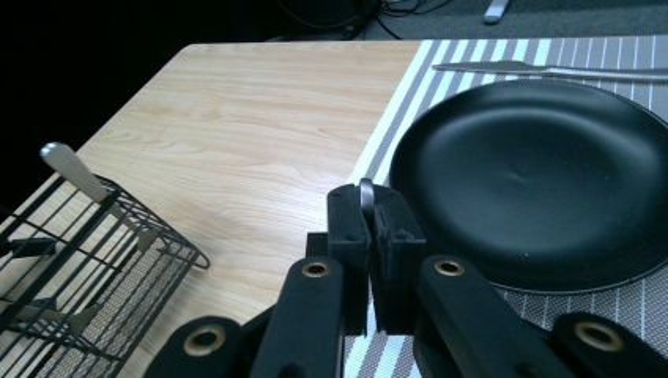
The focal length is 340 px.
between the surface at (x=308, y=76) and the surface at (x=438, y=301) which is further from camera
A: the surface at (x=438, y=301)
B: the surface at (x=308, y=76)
B: the surface at (x=308, y=76)
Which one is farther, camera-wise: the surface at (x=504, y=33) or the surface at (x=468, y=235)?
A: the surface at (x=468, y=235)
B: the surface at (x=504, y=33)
B: the surface at (x=504, y=33)
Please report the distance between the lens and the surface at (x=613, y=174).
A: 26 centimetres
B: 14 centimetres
A: 26 centimetres
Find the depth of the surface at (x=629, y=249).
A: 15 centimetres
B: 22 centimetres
B: 22 centimetres
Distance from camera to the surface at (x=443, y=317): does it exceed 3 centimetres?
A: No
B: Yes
B: Yes
